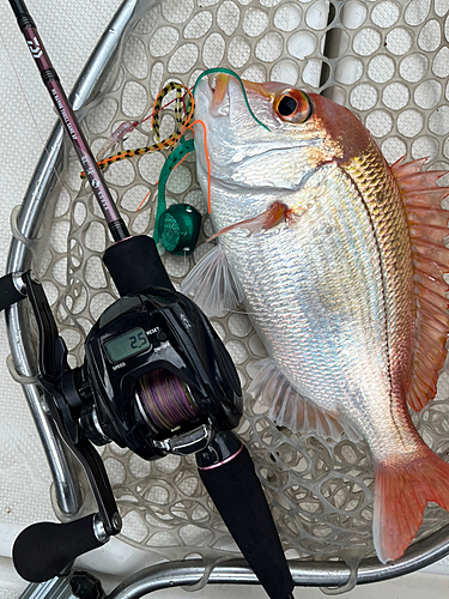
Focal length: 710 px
Input: What's the z-distance of the fishing lure at (156, 125) from the camera?
Output: Depth: 0.466 m.
Input: How far off is the spot at pixel (442, 36) from whoever took this picture?
Output: Roughly 0.489 m.
Input: What's the straight distance from the spot at pixel (139, 392) over to the fishing lure at (156, 125)?
Output: Roughly 0.181 m in a straight line.
Input: Checking: how far is the reel spool at (164, 400) from my camera right now?
Output: Maybe 0.385 m.
Input: Give the 3D distance separating the digital line counter display at (127, 345) and the reel spool at (164, 400).
Output: My estimate is 0.039 m.
Input: From the spot at pixel (344, 68), how far is the spot at pixel (442, 36)?
Output: roughly 0.069 m
Input: Which is the closer of the two, the digital line counter display at (127, 345) or the spot at pixel (344, 68)?
Output: It looks like the digital line counter display at (127, 345) is nearer.
